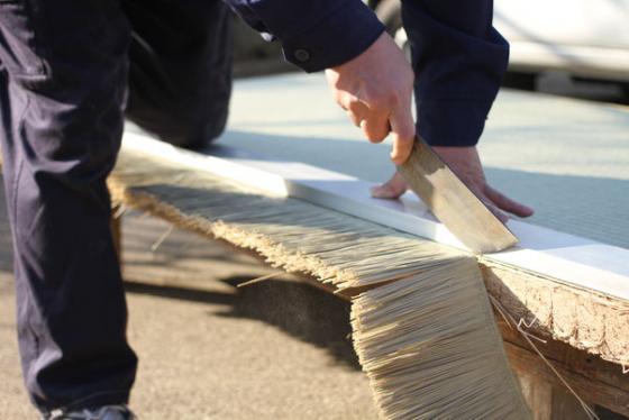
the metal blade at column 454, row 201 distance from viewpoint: 1.74 m
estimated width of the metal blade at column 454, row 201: 0.05 m
